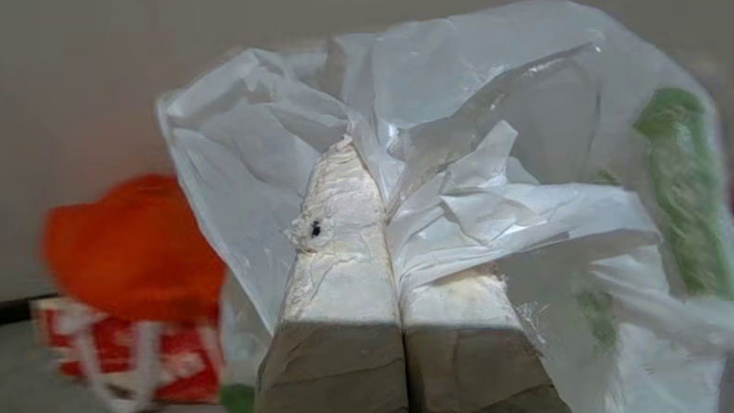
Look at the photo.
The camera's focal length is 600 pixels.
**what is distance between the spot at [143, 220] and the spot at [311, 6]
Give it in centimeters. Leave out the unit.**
32.3

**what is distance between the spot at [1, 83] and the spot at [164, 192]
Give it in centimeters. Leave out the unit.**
22.7

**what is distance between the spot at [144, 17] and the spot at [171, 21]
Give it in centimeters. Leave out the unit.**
3.0

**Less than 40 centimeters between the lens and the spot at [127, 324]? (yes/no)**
no

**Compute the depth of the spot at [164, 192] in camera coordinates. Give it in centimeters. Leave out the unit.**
74.8

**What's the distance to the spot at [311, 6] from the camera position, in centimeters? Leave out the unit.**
69.7

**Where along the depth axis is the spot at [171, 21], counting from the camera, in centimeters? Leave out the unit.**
67.2

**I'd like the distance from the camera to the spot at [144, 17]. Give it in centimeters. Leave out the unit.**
66.2

